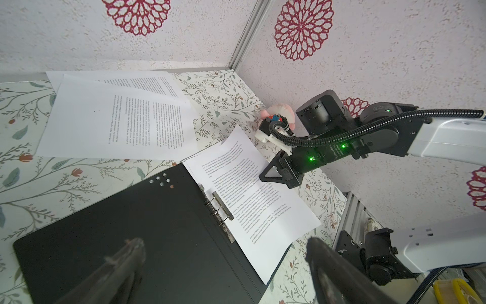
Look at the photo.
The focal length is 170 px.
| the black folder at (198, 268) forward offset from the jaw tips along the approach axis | 4.9 in |
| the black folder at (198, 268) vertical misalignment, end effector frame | 9.0 in down |
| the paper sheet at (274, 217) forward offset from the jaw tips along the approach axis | 10.1 in |
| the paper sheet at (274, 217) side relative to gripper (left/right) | Right |
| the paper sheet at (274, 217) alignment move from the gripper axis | 4.8 in right and 10.1 in down |
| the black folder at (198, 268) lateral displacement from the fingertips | 2.1 in left |
